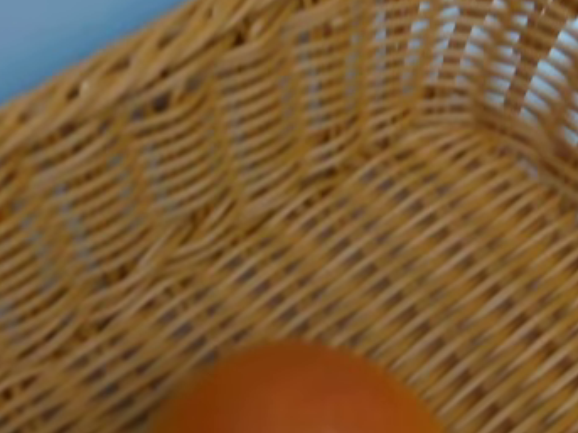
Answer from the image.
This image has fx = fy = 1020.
Estimate the true distance between the spot at pixel column 160, row 85 and the spot at pixel column 417, row 130.
9.9 cm

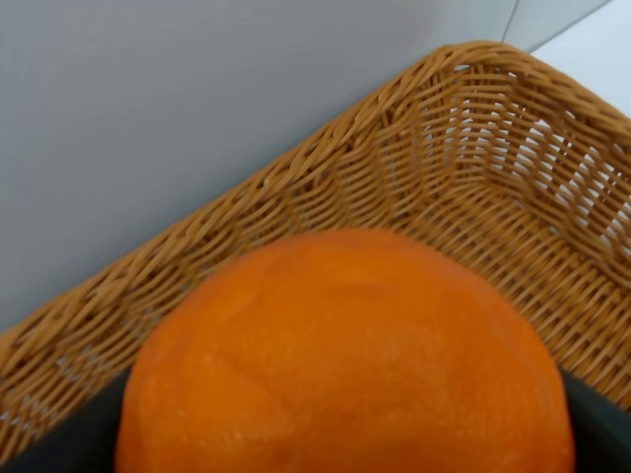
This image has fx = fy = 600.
Estimate the true distance between the spot at pixel column 48, row 342 and the spot at pixel column 109, row 277.
2.9 cm

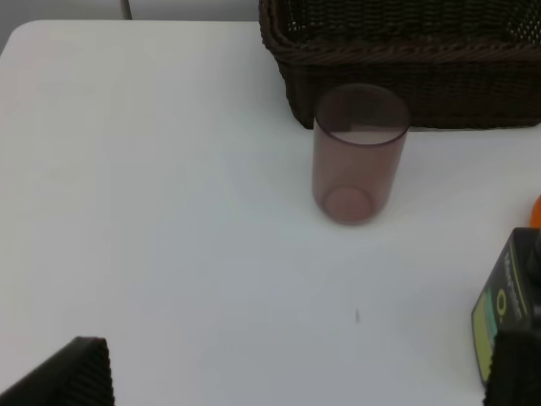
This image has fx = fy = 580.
Estimate the true distance between the spot at pixel column 234, row 203 and the spot at pixel column 299, row 352.
14.4 cm

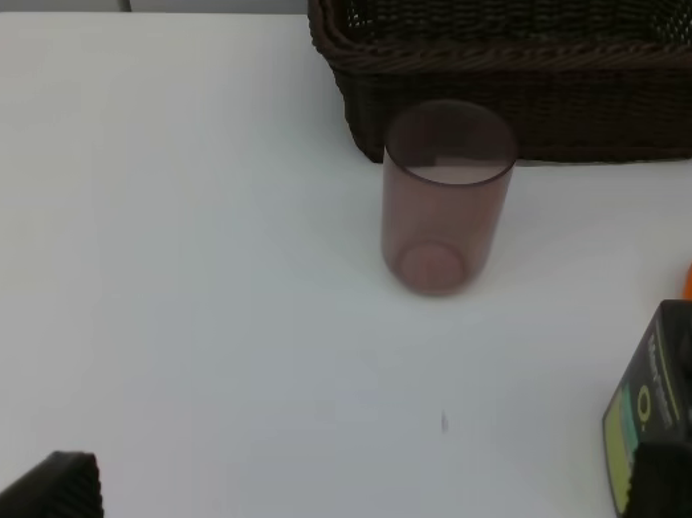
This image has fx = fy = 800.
Estimate the true distance between the spot at pixel column 219, row 53 and the spot at pixel column 322, row 335.
27.5 cm

